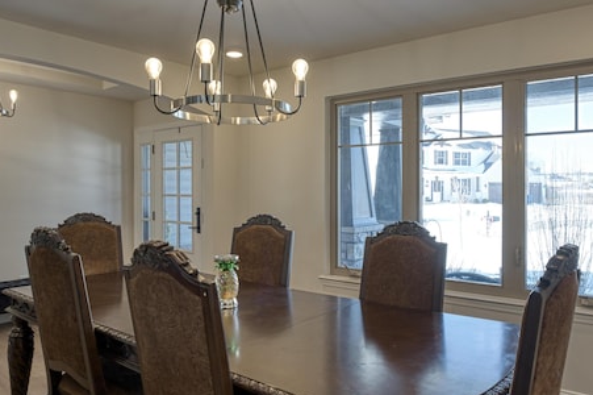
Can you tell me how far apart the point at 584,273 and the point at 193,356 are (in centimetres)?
260

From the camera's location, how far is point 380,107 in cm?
396

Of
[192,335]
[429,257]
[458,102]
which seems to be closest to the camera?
[192,335]

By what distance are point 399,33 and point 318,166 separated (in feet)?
4.18

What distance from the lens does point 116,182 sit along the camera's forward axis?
5.87 meters

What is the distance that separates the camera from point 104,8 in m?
3.14

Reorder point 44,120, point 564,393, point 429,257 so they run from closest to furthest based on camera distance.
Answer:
1. point 429,257
2. point 564,393
3. point 44,120

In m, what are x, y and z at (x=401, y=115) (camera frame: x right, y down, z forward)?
(0.83, -0.64, 3.81)

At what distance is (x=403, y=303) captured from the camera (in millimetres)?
2470

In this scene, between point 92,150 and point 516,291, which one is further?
point 92,150

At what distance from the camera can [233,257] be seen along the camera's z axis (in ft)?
8.11

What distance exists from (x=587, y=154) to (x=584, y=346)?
3.90ft

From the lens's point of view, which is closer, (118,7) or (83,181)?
(118,7)

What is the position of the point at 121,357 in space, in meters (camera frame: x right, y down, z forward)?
(-0.73, 0.67, 2.06)

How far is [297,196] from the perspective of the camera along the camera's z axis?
436 cm

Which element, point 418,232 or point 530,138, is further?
point 530,138

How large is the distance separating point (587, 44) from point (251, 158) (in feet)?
9.64

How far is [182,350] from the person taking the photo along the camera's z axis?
1.45 meters

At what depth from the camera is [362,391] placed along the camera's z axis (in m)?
1.35

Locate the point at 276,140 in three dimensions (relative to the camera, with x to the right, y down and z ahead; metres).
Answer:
(-0.18, -0.52, 4.53)

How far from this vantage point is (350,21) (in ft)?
10.8

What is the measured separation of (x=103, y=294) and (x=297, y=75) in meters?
1.59

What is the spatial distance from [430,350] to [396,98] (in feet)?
8.36
